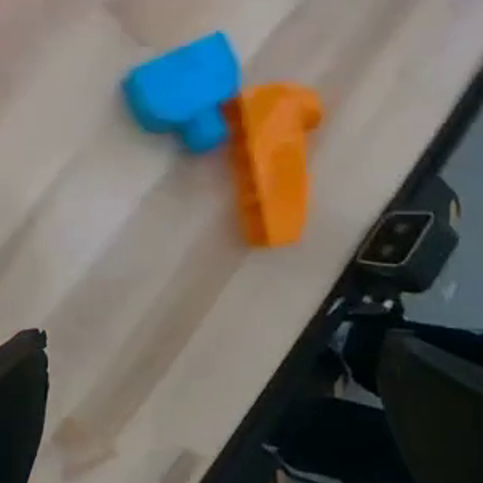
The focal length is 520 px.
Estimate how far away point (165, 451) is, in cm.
32.4
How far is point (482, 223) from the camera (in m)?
1.386
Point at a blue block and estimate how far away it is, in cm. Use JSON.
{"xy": [176, 88], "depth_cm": 28.9}
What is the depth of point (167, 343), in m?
0.323
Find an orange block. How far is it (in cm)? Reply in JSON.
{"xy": [272, 114], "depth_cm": 30.5}
